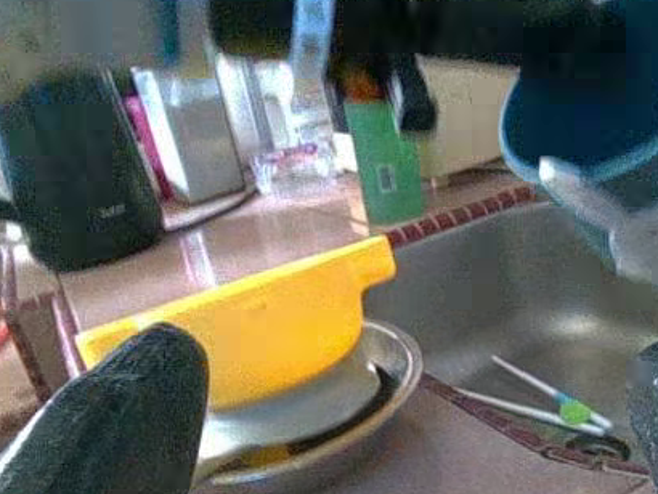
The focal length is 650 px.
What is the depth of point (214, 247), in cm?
66.7
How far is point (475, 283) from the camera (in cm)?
62.1
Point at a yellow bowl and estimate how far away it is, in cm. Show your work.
Position in the image: (275, 327)
Opposite edges: (229, 284), (266, 397)
Size in pixels = √((266 − 229)² + (397 − 284)²) = 119 px
Physical size ≈ 4.9 cm
Depth = focal length × physical size / size in pixels = 650 × 4.9 / 119 = 26.8 cm
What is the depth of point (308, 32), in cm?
20.8
